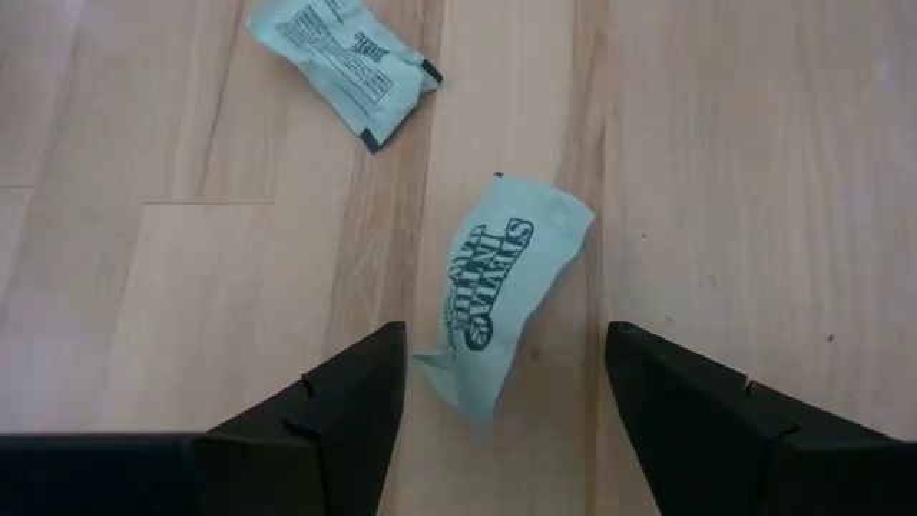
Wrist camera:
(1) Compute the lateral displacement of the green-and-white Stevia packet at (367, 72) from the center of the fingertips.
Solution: 3.7 centimetres left.
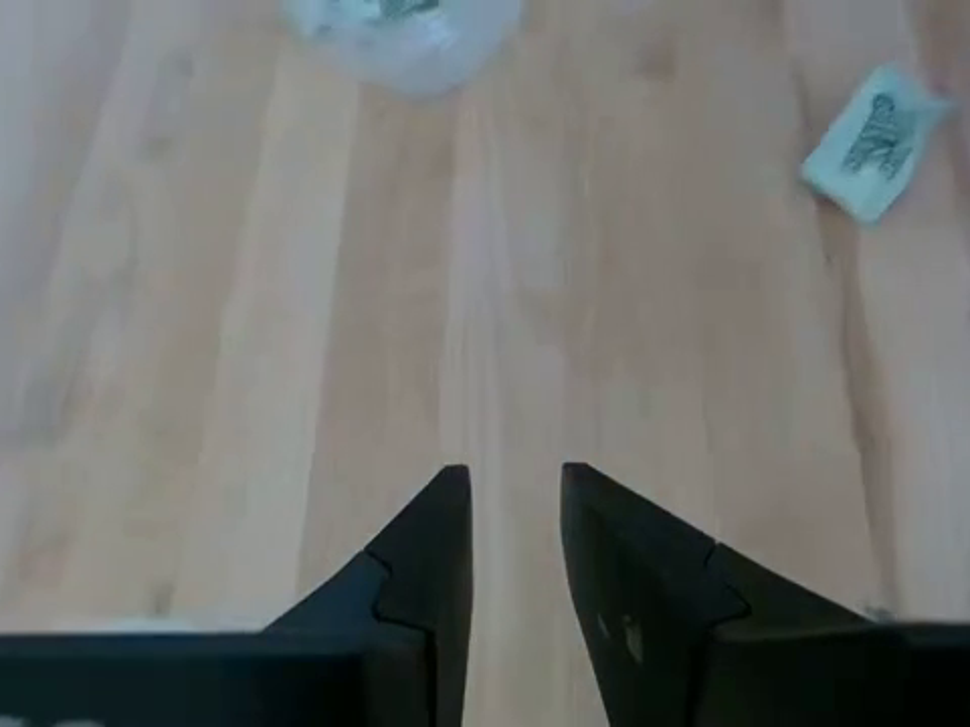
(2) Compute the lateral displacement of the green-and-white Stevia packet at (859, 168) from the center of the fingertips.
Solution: 13.8 centimetres right.
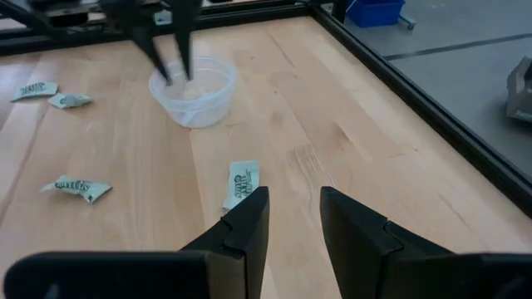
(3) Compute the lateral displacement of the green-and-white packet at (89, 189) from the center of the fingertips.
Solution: 19.4 centimetres left.
